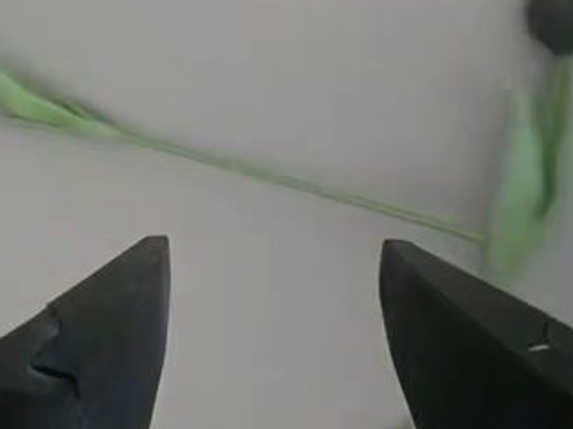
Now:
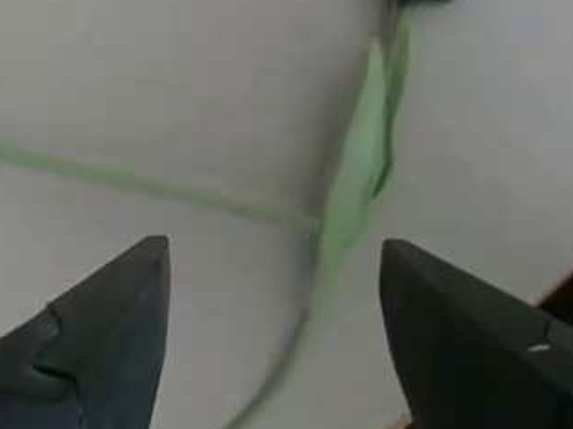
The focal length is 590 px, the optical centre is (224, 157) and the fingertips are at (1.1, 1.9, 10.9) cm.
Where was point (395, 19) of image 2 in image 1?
[553, 67]
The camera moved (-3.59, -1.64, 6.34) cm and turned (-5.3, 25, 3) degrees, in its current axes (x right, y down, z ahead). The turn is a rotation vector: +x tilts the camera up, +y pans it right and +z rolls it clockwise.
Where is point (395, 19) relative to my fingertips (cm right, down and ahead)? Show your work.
Match in image 1: (553, 67)
Lens distortion: small
Without the rotation = (553, 67) rotated by (5.3, -25, -3) degrees = (264, 15)
Parallax in x = 264 - 395 = -131 px
Pixels from centre = 264 - 224 = 40 px
Depth = (focal length * move right - pixels from centre * move ahead) / parallax = (590 * (-3.59) - 40 * 6.34) / (-131) = (-2118.1 - 253.6) / (-131) = -2371.7 / (-131) = 18.1 cm
Right of the camera = (x - centre x) * depth / focal length = (395 - 224) * 18.1 / 590 = 5.2 cm
Down from the camera = (y - centre y) * depth / focal length = (19 - 157) * 18.1 / 590 = -4.2 cm
Offset = (right, down, depth) - fingertips = (5.2, -4.2, 18.1) - (1.1, 1.9, 10.9) = (4.1, -6.1, 7.2) cm
Between the fingers? no
